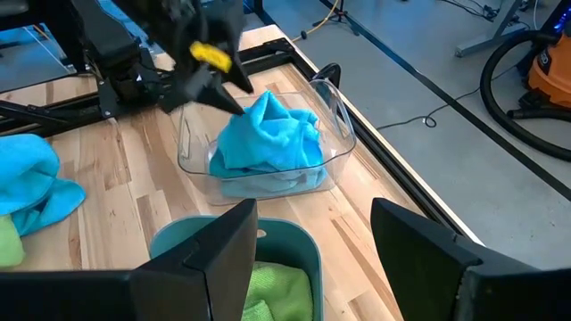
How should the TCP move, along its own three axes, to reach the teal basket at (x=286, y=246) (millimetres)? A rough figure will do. It needs 16 mm to the left, 165 mm down and 195 mm forward.
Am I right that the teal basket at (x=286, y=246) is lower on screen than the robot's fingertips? Yes.
